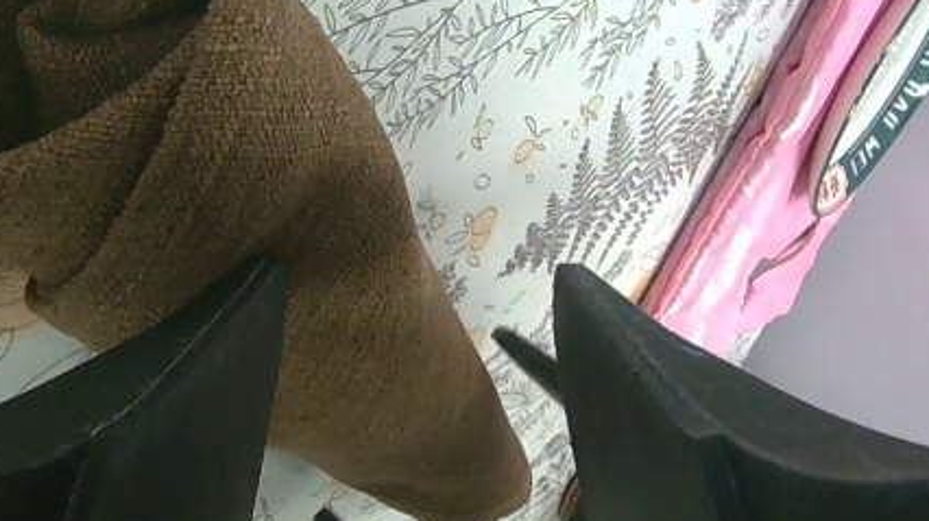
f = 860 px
Operator: Need depth of the brown cloth napkin at x=105, y=99 from the camera.
Robot: About 113 millimeters.
Operator: So is the brown cloth napkin at x=105, y=99 left of the fingers, or right of them?
Robot: Left.
